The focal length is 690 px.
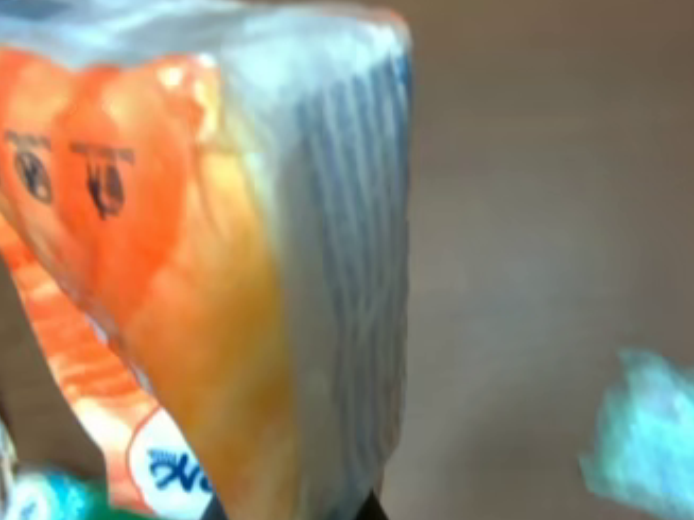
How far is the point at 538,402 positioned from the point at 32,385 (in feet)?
1.15

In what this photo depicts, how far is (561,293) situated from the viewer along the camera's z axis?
0.44 metres

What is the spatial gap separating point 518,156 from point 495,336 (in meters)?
0.12

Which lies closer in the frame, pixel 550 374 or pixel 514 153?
pixel 550 374

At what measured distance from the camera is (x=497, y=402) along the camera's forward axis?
43.5 centimetres

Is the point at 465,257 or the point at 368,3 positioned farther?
the point at 368,3

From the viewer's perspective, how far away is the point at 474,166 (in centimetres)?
46.6

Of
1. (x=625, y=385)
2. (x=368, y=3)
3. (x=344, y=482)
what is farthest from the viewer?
(x=368, y=3)

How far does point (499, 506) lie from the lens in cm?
42.4

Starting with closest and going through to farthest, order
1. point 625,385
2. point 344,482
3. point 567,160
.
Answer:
point 344,482
point 625,385
point 567,160

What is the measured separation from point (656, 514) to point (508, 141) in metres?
0.25

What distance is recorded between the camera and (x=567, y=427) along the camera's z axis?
1.395 ft

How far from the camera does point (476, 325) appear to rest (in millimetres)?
447

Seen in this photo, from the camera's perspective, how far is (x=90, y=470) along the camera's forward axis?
1.547ft

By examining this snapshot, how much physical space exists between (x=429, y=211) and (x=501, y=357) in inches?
4.20

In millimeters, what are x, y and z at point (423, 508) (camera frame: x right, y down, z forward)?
(47, 155, 430)

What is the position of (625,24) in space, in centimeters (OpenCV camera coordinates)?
(18.6, -15.8, 46.8)

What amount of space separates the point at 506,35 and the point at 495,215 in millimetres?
129

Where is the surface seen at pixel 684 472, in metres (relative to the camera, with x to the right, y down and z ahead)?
(0.196, 0.124, 0.407)

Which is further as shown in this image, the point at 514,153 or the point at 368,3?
the point at 368,3

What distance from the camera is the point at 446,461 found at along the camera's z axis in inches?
17.07

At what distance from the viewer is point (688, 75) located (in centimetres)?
45.4

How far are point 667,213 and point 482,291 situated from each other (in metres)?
0.12
